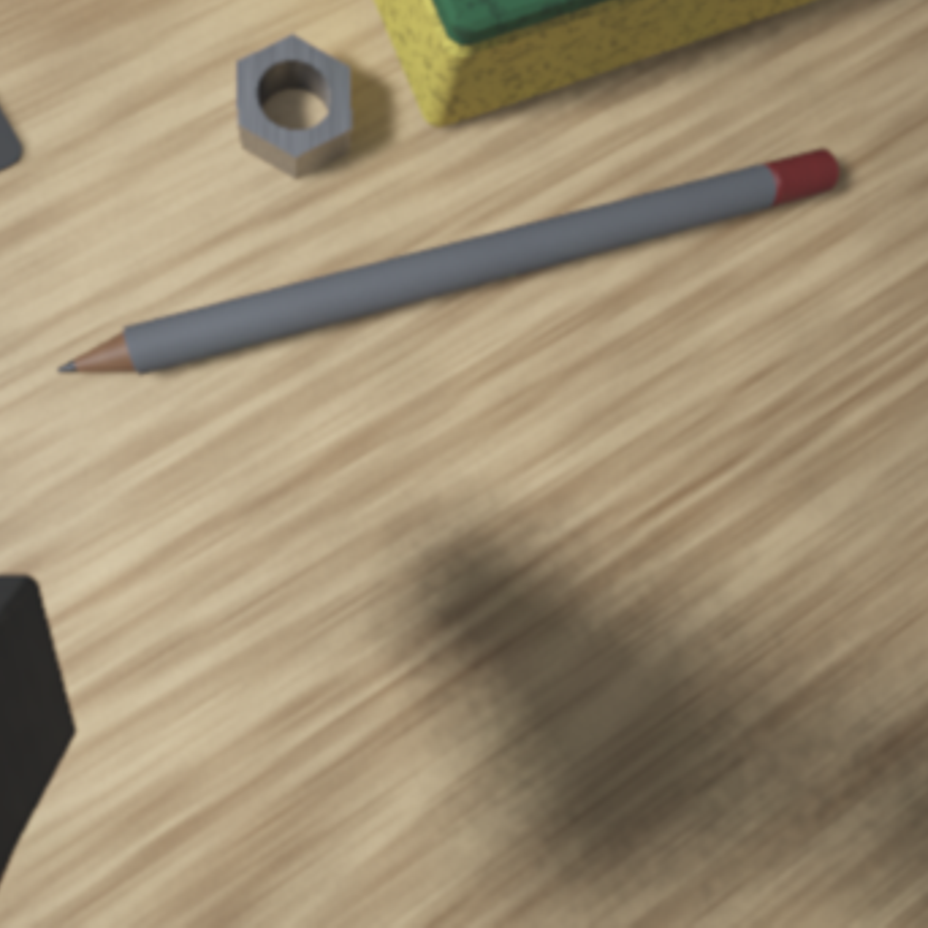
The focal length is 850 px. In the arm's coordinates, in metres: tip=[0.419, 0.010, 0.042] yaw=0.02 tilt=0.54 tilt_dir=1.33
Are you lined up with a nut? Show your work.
Nut: pixel (294, 74)
Spot straight below the gripper: (448, 593)
Error right in the image ~ -0.027 m
Error up in the image ~ 0.093 m
Image right, in the arm's axes = (cos(yaw), sin(yaw)) = (cos(0.02), sin(0.02)) = (1.000, 0.020)
Image up, in the arm's axes = (-sin(yaw), cos(yaw)) = (-0.020, 1.000)
Move = error right * image right + error up * image up = -0.027 * (1.000, 0.020) + 0.093 * (-0.020, 1.000) = (-0.029, 0.092) m
Target = tip + move = (0.419, 0.010) + (-0.029, 0.092) = (0.390, 0.102) m
Length of the move = sqrt((-0.029)**2 + 0.092**2) = 0.096 m
Lined up (within 0.02 m)? 0.096 >= 0.02, so no
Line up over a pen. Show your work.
Pen: pixel (454, 267)
Spot straight below the gripper: (448, 593)
Error right in the image ~ 0.001 m
Error up in the image ~ 0.057 m
Image right, in the arm's axes = (cos(yaw), sin(yaw)) = (cos(0.02), sin(0.02)) = (1.000, 0.020)
Image up, in the arm's axes = (-sin(yaw), cos(yaw)) = (-0.020, 1.000)
Move = error right * image right + error up * image up = 0.001 * (1.000, 0.020) + 0.057 * (-0.020, 1.000) = (0.000, 0.057) m
Target = tip + move = (0.419, 0.010) + (0.000, 0.057) = (0.419, 0.067) m
Length of the move = sqrt(0.000**2 + 0.057**2) = 0.057 m
Already lined up (within 0.02 m)? 0.057 >= 0.02, so no
